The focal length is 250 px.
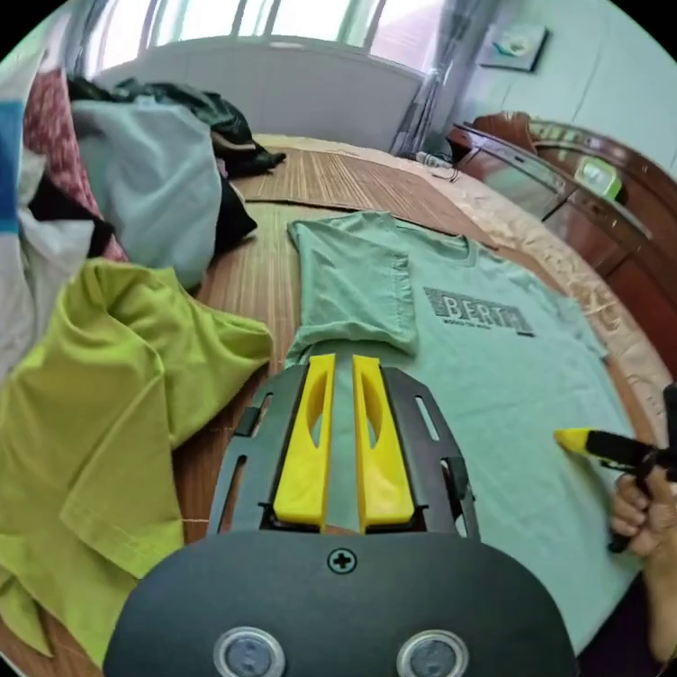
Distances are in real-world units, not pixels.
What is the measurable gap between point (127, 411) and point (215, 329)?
12.3 cm

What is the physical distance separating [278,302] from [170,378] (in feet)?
0.569

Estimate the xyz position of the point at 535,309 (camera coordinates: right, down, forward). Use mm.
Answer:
(465, -79, 492)

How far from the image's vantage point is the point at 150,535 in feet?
0.405

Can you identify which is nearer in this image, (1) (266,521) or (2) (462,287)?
(1) (266,521)

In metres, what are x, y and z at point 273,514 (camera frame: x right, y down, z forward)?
(-0.019, 0.049, 0.059)

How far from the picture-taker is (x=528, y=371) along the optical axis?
34.1cm

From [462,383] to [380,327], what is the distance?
0.421ft

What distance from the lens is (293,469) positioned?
0.224ft

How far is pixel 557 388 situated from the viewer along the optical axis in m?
0.331

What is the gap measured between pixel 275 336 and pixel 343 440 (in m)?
0.143

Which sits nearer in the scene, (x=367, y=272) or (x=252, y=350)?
(x=252, y=350)

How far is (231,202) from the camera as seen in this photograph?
1.203 ft

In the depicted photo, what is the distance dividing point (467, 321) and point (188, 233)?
441 mm

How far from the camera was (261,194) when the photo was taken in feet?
1.775

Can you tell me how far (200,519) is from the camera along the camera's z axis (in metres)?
0.154

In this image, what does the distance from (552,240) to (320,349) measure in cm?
115.8

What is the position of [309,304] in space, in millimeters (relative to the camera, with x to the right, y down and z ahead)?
(-35, -41, 303)

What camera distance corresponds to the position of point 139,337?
18.4cm

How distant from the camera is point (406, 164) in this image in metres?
1.294

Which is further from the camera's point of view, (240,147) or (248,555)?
(240,147)

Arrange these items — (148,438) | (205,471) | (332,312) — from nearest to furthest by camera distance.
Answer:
(148,438) → (205,471) → (332,312)

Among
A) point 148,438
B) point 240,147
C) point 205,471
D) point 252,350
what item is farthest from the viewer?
point 240,147
